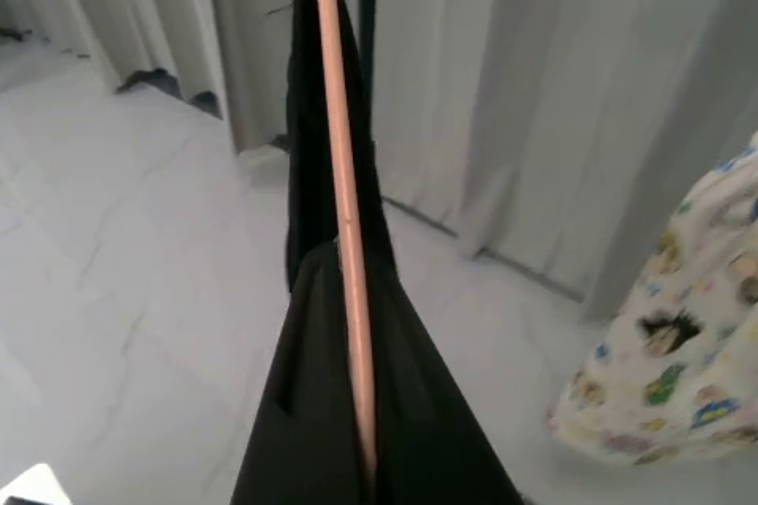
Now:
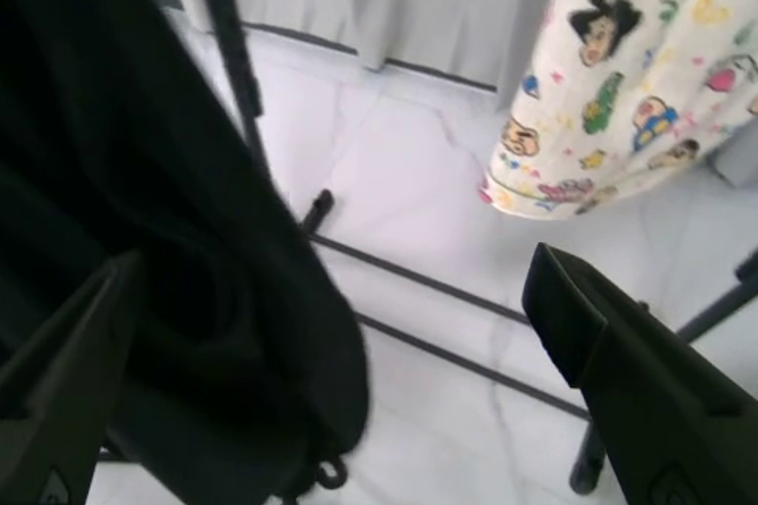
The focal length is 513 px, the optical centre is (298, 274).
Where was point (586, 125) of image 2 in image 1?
[648, 397]
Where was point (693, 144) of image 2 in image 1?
[754, 432]
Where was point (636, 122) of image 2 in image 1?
[698, 403]
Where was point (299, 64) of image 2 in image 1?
[402, 235]
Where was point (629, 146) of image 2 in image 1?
[689, 421]
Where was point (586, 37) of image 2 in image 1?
[651, 336]
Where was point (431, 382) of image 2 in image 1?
out of view
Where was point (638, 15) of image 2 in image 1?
[700, 327]
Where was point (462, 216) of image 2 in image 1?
[530, 415]
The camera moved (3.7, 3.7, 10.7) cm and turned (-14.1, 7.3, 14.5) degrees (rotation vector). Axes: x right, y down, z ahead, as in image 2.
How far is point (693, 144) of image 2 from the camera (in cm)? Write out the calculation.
Match in image 1: (754, 432)
Lens distortion: too large to triangulate
Depth ≈ 49.5 cm
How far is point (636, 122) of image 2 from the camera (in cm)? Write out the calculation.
Match in image 1: (698, 403)
Lens distortion: too large to triangulate
Depth ≈ 43.5 cm
